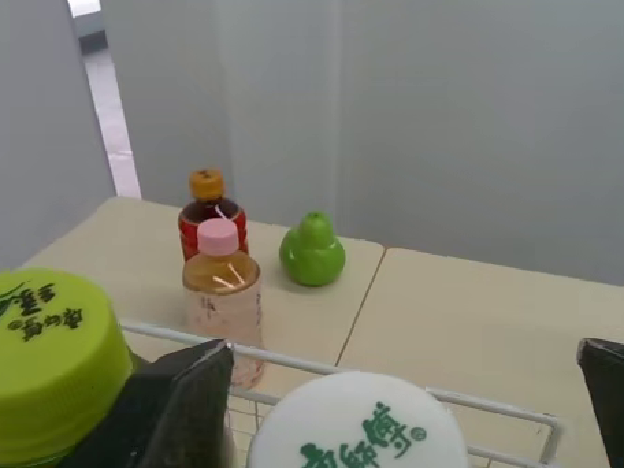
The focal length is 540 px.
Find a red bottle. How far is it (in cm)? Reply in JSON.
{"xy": [205, 184], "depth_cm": 45.9}
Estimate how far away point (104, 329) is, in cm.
8.7
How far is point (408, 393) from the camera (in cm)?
7.6
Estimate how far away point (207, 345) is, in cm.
9.2
